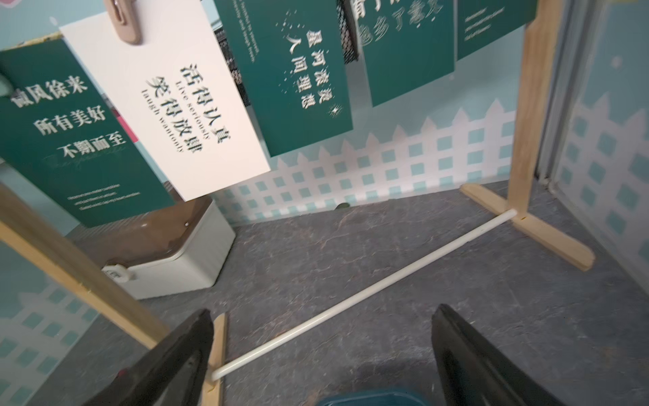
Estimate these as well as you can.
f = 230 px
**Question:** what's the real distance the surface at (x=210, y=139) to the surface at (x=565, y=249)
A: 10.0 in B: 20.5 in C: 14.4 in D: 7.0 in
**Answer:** B: 20.5 in

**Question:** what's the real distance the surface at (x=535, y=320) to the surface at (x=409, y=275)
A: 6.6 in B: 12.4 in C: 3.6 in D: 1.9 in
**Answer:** A: 6.6 in

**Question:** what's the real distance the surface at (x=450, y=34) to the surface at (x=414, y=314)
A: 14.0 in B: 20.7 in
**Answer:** A: 14.0 in

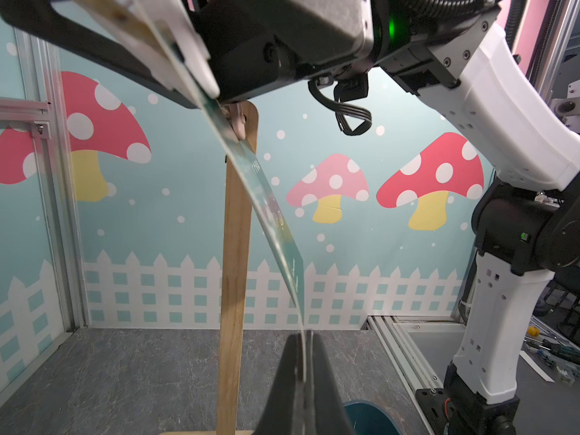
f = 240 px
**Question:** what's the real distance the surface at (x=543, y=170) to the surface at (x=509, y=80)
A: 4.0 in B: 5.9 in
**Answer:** A: 4.0 in

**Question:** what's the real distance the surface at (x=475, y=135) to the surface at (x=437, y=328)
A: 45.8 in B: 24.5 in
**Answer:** B: 24.5 in

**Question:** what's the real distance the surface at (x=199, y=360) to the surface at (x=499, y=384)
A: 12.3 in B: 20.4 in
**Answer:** B: 20.4 in

